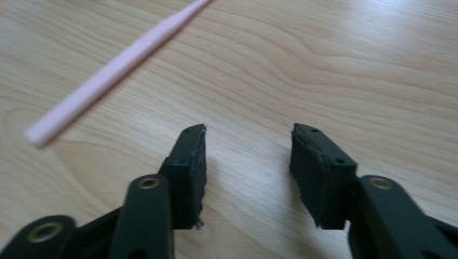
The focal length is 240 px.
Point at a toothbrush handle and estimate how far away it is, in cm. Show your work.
Position in the image: (113, 69)
Edge pixels: (112, 60), (126, 76)
Apparent size = sqrt((126 - 112)^2 + (76 - 60)^2) = 21 px
Physical size ≈ 1.4 cm
Depth = focal length * physical size / apparent size = 240 * 1.4 / 21 = 16.0 cm
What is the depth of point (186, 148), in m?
0.08
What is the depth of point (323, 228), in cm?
7.4
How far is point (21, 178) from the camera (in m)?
0.12
